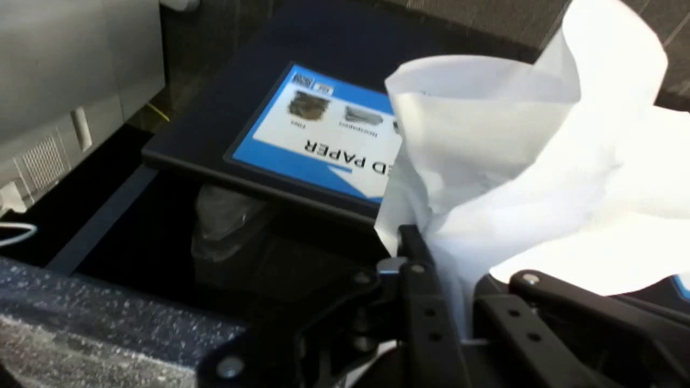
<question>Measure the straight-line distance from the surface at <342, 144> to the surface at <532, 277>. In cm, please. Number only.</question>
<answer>33.9</answer>
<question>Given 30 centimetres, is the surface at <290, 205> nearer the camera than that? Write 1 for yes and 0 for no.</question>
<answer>0</answer>
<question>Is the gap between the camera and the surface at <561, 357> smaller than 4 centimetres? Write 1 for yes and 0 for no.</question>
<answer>0</answer>
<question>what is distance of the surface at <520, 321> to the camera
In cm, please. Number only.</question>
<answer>9.3</answer>
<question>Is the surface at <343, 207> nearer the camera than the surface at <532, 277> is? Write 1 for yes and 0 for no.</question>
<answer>0</answer>
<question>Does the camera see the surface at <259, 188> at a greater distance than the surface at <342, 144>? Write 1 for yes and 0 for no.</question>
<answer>0</answer>
